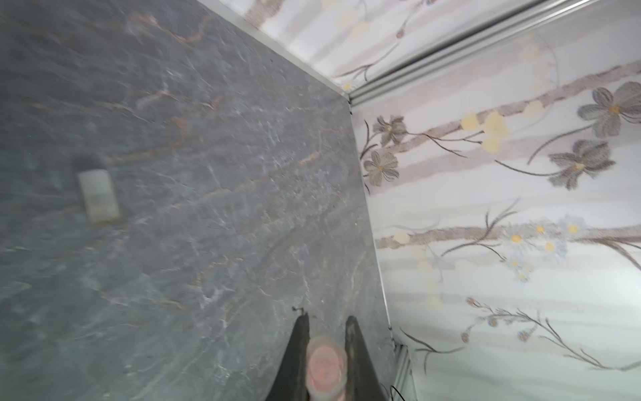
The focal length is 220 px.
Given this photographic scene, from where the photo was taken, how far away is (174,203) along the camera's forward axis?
20.3 centimetres

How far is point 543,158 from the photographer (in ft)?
1.611

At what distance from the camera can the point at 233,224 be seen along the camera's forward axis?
0.824ft

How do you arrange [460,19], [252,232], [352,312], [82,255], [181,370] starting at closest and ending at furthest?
[82,255] < [181,370] < [252,232] < [352,312] < [460,19]

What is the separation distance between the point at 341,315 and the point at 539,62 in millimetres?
641

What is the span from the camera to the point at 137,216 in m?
0.177

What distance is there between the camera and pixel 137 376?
16.3 centimetres

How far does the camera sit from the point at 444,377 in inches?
25.43

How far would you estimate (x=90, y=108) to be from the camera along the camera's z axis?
16.4 cm

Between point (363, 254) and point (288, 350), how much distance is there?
0.480 m

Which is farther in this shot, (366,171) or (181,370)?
(366,171)

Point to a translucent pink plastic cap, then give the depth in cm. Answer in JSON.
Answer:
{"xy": [326, 365], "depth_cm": 6.6}

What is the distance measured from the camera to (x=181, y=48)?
0.231 meters

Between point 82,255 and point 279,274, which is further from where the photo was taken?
point 279,274

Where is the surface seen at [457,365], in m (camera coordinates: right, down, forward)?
(0.367, 0.438, 0.626)

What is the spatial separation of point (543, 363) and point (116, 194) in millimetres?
849

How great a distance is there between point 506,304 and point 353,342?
0.682 m

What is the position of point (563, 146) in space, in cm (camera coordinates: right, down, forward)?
(50.4, -10.2, 47.4)
